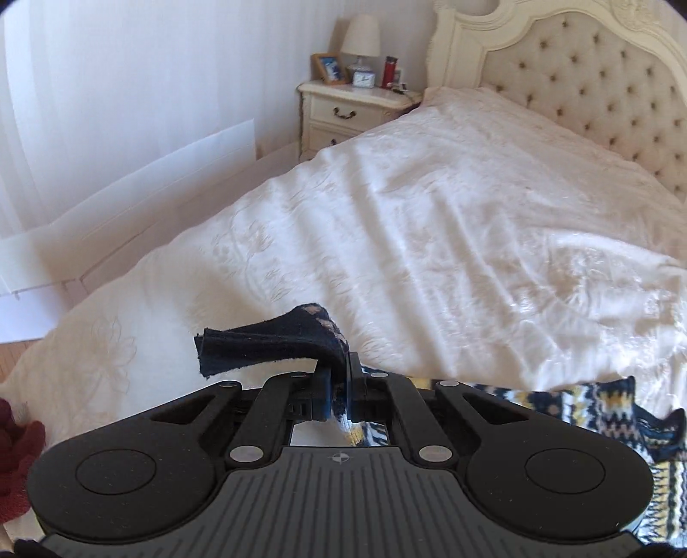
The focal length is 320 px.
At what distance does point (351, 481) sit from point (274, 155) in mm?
1574

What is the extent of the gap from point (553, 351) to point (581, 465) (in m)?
0.35

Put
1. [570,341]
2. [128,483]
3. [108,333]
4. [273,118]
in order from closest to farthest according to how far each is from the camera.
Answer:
[128,483] → [108,333] → [570,341] → [273,118]

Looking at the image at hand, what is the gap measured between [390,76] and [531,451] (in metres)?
1.72

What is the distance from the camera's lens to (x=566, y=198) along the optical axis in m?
0.68

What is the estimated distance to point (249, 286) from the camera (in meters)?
0.32

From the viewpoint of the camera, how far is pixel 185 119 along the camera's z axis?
36.83 inches

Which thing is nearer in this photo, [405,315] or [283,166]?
[405,315]

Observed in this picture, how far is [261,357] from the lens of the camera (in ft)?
0.34

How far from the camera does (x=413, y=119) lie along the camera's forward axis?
2.719 ft

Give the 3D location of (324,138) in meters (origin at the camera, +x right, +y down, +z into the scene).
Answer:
(-0.072, -0.750, 1.513)

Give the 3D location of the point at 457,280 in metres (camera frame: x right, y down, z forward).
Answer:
(0.155, -0.007, 0.399)

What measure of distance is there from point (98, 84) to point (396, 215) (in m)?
0.90

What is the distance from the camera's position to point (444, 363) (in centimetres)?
30.8

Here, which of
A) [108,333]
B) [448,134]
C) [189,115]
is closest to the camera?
[108,333]

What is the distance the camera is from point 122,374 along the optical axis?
23.0 cm

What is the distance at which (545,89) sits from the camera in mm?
1056

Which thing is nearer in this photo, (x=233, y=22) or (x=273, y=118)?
(x=233, y=22)

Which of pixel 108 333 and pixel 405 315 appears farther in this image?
pixel 405 315

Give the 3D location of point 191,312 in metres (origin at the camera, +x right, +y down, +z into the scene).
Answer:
(-0.143, 0.026, 0.286)

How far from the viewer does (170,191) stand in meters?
1.02

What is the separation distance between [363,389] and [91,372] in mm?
274

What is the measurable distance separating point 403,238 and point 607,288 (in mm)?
407
